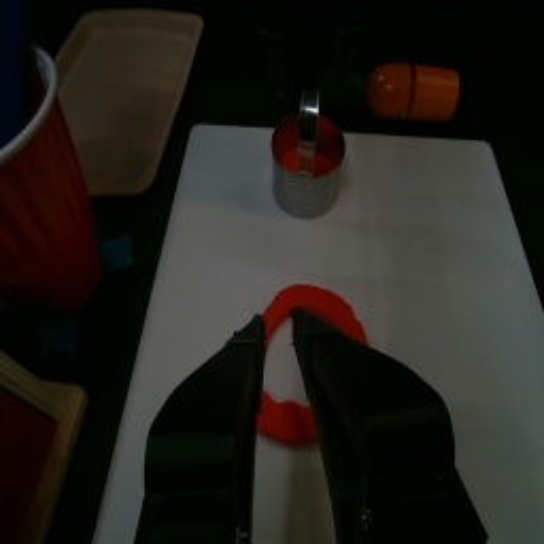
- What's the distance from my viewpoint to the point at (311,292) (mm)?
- 217 millimeters.
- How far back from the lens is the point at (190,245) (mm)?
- 243 millimeters.
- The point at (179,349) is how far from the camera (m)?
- 0.21 meters.
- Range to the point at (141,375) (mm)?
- 202 millimeters.
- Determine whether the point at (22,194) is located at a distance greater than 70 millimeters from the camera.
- Yes.
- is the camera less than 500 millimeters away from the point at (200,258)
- Yes.
